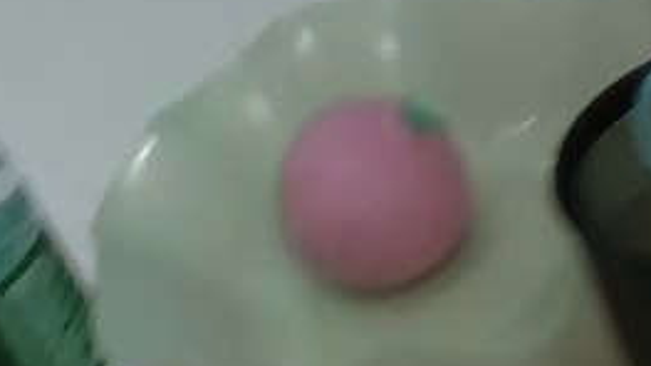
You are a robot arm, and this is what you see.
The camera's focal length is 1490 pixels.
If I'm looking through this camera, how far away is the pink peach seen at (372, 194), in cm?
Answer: 47 cm
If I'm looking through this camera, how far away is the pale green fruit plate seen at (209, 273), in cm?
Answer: 52 cm
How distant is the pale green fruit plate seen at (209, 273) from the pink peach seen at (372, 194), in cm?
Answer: 8 cm
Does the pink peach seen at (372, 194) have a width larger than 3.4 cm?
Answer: Yes
